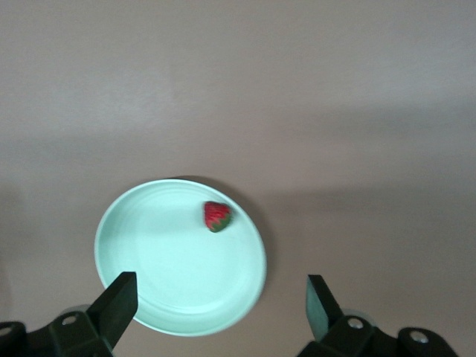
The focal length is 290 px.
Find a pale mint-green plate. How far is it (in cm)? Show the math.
Pixel: (201, 277)
Endpoints: (123, 193), (240, 319)
Apparent span = √((240 - 123)² + (319 - 193)²) = 172 px
True span ≈ 19.9 cm
Distance = focal length · true span / apparent span = 290 · 19.9 / 172 = 33.6 cm
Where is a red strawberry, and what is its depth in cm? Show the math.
Pixel: (217, 212)
Endpoints: (217, 202), (217, 231)
Apparent span = 231 - 202 = 29 px
True span ≈ 3.2 cm
Distance = focal length · true span / apparent span = 290 · 3.2 / 29 = 32.0 cm
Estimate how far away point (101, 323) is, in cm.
11.4
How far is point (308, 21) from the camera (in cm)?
28.6
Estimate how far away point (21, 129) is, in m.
0.337
